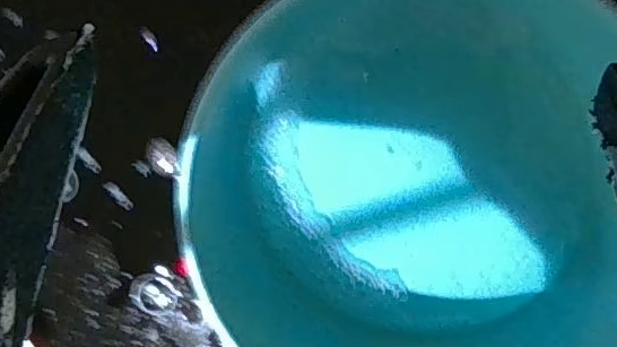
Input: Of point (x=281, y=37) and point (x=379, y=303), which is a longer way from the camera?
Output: point (x=379, y=303)
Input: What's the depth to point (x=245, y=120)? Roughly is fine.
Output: approx. 198 millimeters
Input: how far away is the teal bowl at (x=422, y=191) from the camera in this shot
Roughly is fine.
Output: approx. 211 millimeters
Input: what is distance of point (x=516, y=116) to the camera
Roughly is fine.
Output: approx. 202 millimeters
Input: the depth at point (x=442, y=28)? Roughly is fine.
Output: approx. 197 millimeters
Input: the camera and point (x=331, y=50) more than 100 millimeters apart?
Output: yes
